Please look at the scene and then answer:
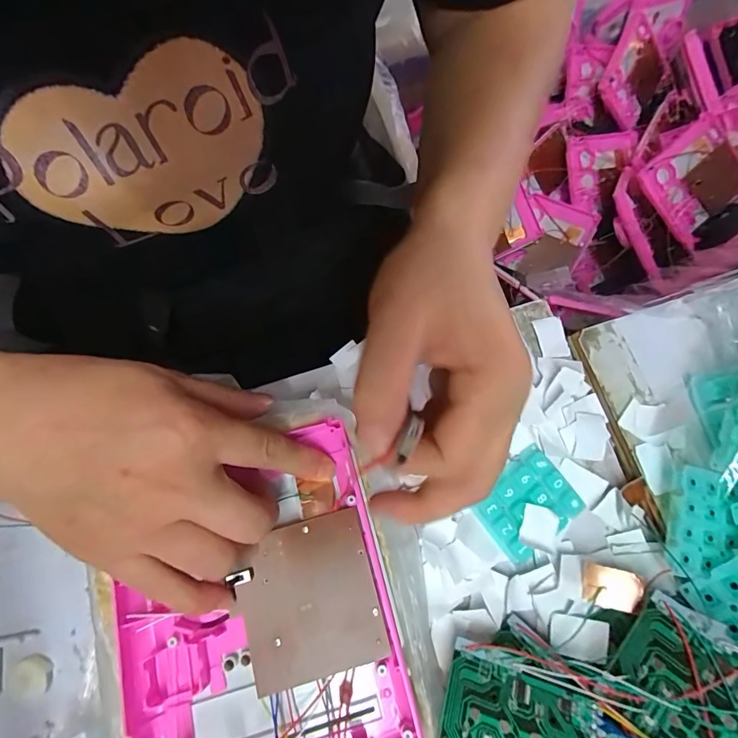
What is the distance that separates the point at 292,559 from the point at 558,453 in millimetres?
175

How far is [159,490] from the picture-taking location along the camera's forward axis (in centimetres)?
17.8

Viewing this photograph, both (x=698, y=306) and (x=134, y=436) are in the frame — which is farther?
(x=698, y=306)

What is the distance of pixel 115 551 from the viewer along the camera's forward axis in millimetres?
182

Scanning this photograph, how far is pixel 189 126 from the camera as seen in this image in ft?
0.591

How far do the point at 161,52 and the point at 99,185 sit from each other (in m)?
0.059

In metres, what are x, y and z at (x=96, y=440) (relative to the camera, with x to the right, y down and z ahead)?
(-0.110, 0.029, 0.173)

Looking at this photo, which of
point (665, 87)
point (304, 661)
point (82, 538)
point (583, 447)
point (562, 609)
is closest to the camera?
point (82, 538)

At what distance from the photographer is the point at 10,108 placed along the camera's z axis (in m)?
0.156

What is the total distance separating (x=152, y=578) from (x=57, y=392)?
91 mm

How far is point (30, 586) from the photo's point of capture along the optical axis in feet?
0.858

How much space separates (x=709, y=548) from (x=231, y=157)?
1.061 feet

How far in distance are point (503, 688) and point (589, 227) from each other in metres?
0.638

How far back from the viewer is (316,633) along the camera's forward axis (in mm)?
219

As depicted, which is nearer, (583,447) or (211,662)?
(211,662)

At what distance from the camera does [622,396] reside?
27.0cm

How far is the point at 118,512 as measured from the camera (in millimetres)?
176

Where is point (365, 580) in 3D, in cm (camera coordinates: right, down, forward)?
(-0.2, 11.1, 22.4)

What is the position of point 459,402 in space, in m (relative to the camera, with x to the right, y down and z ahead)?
(0.036, 0.013, 0.170)

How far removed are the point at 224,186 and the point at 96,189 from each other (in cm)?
5.4

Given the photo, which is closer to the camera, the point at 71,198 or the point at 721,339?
the point at 71,198

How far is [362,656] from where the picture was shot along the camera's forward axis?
0.214 meters

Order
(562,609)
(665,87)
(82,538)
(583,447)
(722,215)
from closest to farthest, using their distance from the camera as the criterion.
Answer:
(82,538) < (562,609) < (583,447) < (722,215) < (665,87)
